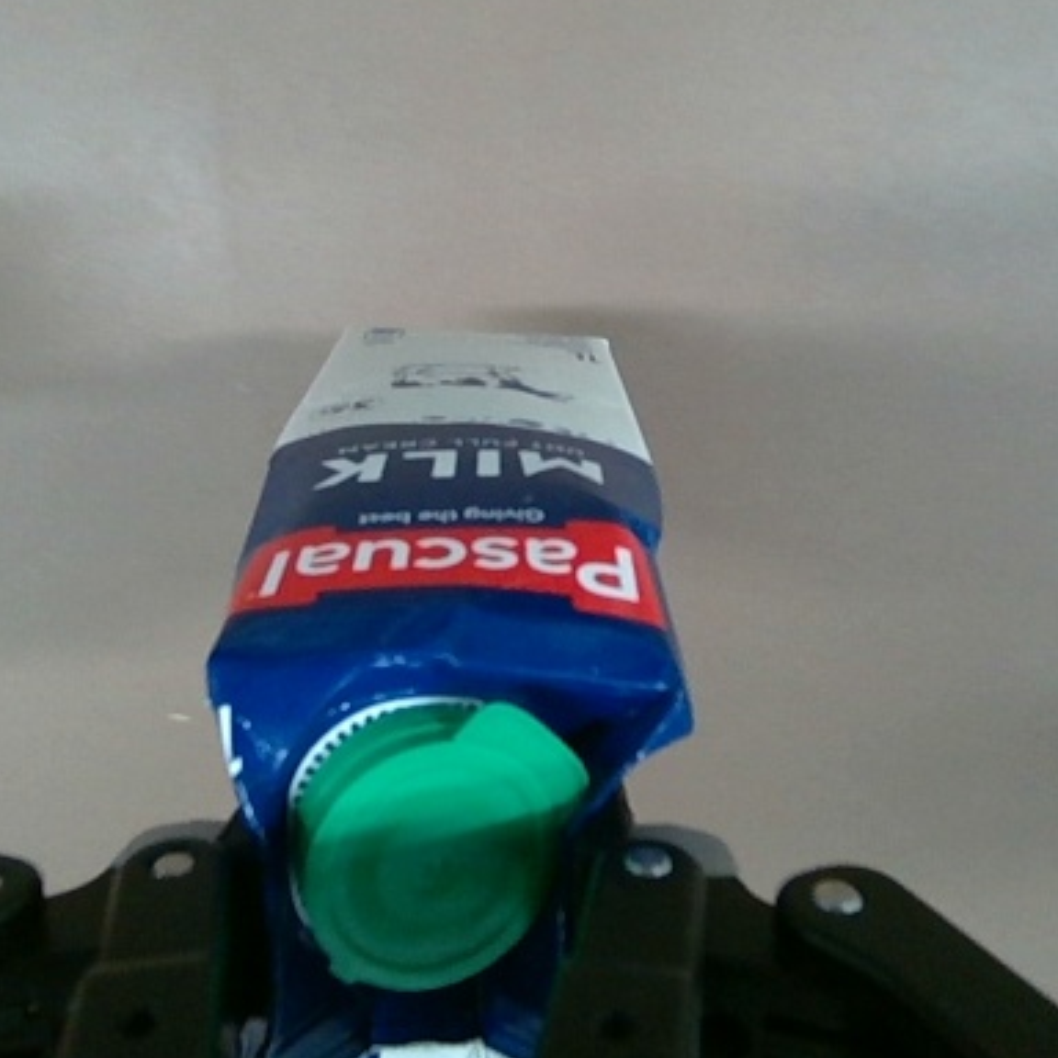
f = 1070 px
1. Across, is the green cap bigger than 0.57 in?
Yes
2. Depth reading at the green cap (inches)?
About 4.6 in
